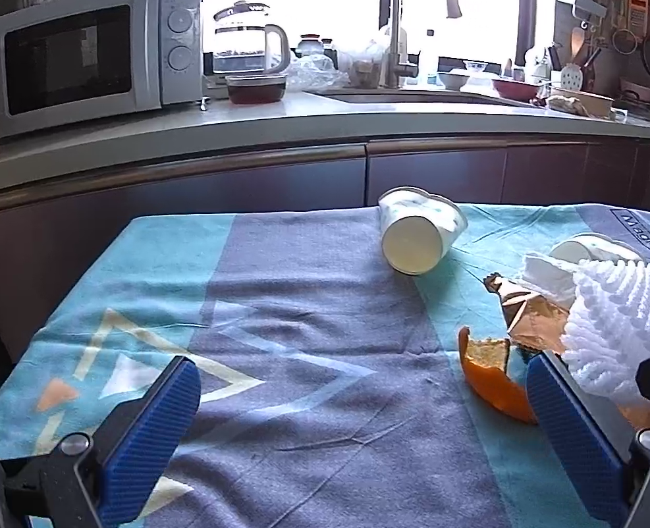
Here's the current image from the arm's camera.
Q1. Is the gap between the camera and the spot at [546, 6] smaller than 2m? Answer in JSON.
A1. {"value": true}

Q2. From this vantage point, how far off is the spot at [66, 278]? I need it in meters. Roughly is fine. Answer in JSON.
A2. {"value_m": 0.57}

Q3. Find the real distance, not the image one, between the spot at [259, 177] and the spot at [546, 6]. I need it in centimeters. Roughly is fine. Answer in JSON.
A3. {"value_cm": 159}

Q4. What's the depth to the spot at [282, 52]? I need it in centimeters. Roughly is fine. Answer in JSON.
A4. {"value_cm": 90}

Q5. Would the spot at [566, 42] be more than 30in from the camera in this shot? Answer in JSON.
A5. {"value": true}

